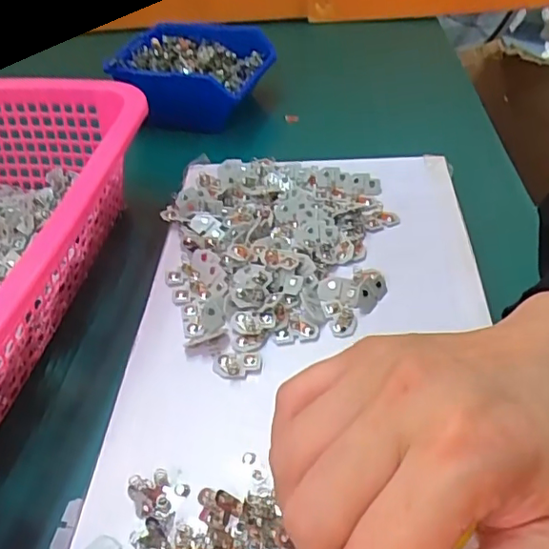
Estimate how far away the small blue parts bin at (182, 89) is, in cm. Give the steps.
Edge pixels: (104, 64), (273, 64)
Real size ≈ 17.0 cm
Apparent size = 273 - 104 = 169 px
Focal length ≈ 570 px
Depth = focal length · real size / apparent size = 570 · 17.0 / 169 = 57.3 cm
